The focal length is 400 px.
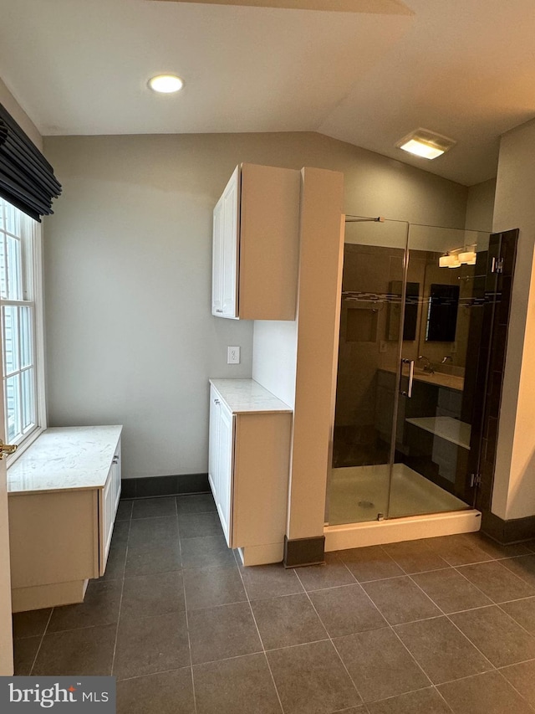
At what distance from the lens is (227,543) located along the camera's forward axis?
2.26m

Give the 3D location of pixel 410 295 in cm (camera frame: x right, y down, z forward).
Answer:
(94, -41, 264)

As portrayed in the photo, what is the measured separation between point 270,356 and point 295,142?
1.63m

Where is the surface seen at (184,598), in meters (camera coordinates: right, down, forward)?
(-0.41, 1.20, 2.00)

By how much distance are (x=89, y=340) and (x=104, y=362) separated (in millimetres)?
182

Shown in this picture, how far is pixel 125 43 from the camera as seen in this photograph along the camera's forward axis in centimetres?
174

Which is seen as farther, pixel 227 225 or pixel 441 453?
pixel 441 453

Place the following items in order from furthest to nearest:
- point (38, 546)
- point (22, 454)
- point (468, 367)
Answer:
point (468, 367) > point (22, 454) > point (38, 546)

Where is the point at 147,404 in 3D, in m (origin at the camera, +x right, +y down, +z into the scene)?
(-0.89, 0.35, 2.97)

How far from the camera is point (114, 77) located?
1.99 m

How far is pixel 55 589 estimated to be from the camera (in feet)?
6.35

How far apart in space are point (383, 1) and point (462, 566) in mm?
2825

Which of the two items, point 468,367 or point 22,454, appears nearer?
point 22,454

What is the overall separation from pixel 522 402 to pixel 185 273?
239 centimetres

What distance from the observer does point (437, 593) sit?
2.09 m

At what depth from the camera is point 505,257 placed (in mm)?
2500

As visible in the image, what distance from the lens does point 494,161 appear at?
115 inches

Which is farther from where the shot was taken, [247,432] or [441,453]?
[441,453]

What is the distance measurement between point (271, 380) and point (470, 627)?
5.30 ft

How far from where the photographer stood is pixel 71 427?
2.79 meters

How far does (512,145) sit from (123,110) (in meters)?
2.35

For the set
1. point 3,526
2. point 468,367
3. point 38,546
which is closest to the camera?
point 3,526

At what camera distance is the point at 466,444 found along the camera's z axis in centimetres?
278
